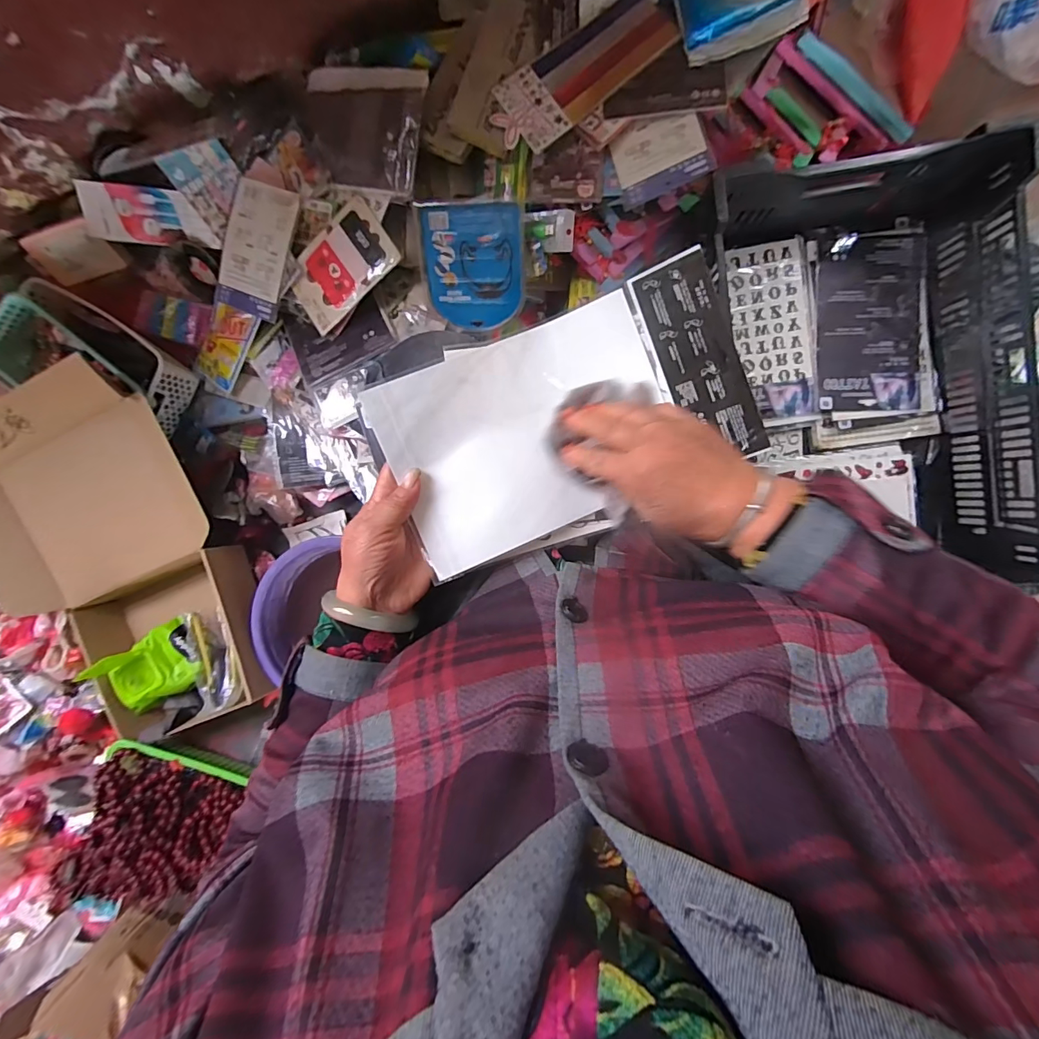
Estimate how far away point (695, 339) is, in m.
0.344
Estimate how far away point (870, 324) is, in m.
0.712
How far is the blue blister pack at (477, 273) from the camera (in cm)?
67.1
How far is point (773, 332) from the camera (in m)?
0.719
